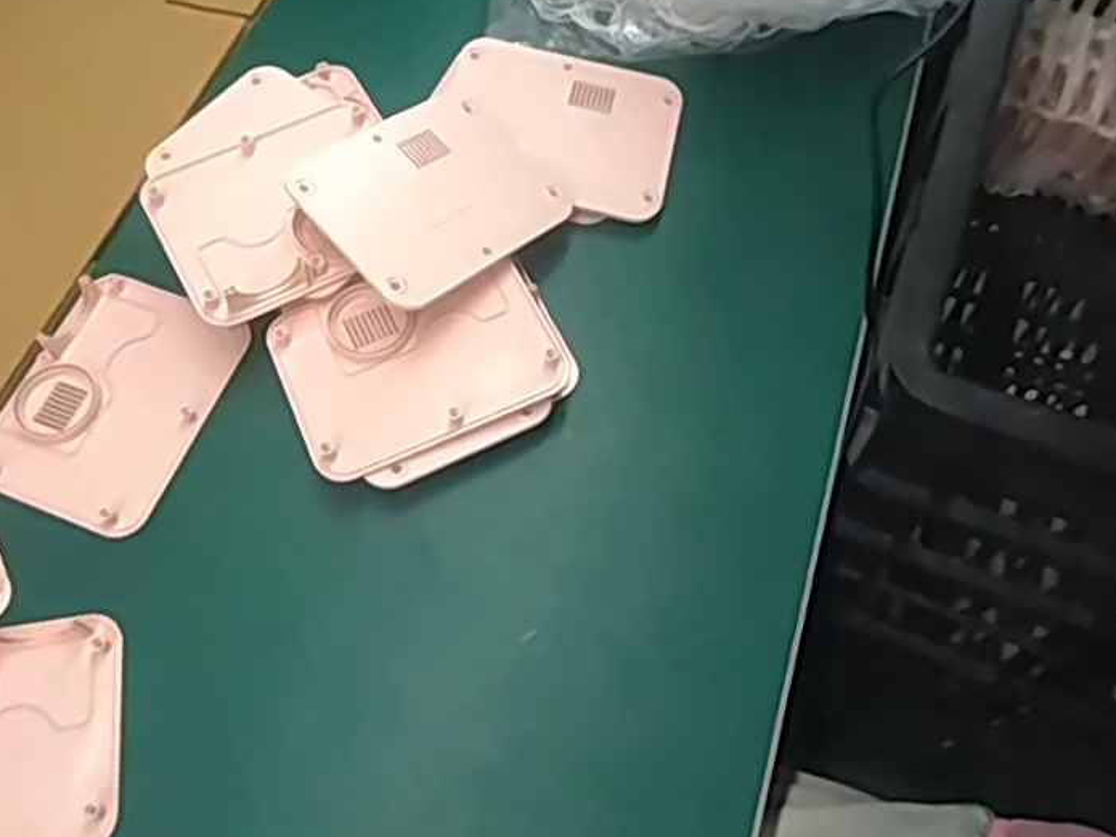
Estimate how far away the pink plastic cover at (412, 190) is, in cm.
50.0
